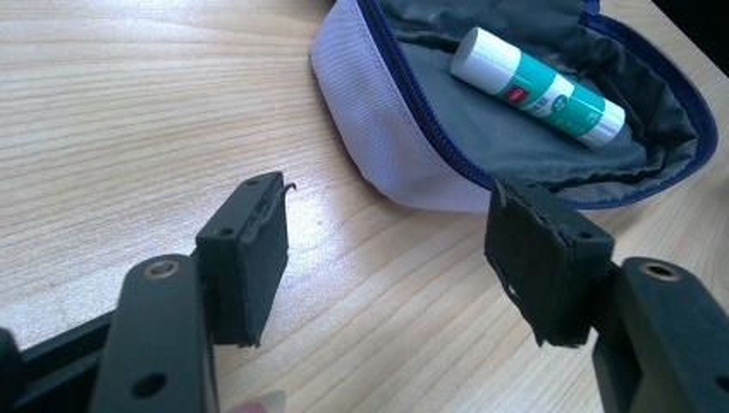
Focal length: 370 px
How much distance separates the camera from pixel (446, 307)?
13.8 cm
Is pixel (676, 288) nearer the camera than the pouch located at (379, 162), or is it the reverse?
Pixel (676, 288)
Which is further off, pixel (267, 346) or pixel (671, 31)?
Pixel (671, 31)
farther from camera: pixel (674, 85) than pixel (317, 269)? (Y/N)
Y
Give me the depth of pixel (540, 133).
20.0 cm
